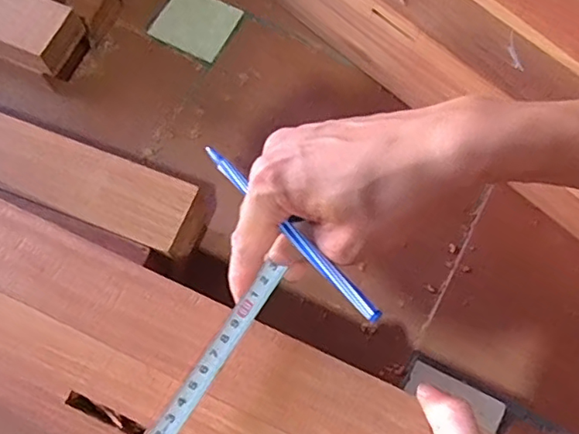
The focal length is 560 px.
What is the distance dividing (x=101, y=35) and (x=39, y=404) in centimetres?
39.2

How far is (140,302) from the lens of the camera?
1.100 ft

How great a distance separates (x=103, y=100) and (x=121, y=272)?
0.279 m

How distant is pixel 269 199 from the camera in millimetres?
278

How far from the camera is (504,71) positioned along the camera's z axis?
0.443 meters

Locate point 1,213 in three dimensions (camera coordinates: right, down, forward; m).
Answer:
(-0.178, -0.002, 0.356)

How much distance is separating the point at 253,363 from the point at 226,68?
0.346 metres

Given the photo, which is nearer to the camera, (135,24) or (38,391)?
(38,391)

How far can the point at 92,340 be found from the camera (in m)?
0.329

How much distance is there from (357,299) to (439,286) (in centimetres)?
24.6

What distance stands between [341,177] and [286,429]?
0.148 meters

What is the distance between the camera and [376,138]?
0.859 ft

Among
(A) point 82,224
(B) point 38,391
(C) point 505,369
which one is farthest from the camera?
(C) point 505,369

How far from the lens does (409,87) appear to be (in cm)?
52.9

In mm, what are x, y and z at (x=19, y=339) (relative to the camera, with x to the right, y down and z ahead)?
(-155, 70, 329)

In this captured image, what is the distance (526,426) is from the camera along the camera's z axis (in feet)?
1.510

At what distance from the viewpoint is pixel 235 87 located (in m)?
0.565

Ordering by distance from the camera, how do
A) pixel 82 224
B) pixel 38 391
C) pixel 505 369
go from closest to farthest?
pixel 38 391 → pixel 82 224 → pixel 505 369

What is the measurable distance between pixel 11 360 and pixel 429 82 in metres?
0.391

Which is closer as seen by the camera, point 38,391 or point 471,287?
point 38,391

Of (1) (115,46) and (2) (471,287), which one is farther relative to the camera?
(1) (115,46)

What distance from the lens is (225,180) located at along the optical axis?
0.527m

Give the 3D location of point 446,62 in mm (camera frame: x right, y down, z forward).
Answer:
(131, -129, 460)
